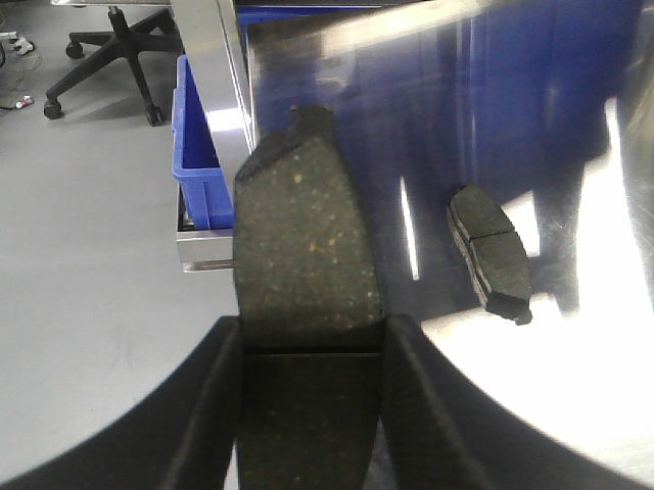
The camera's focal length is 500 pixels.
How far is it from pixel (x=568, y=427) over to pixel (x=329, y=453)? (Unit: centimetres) 22.8 centimetres
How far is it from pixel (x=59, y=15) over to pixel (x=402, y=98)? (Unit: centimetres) 223.5 centimetres
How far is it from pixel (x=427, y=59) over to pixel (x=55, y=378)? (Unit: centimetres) 112.3 centimetres
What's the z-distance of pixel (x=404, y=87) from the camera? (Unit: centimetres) 48.8 centimetres
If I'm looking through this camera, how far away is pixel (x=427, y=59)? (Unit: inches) 20.1 inches
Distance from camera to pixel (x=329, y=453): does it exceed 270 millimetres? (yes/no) no
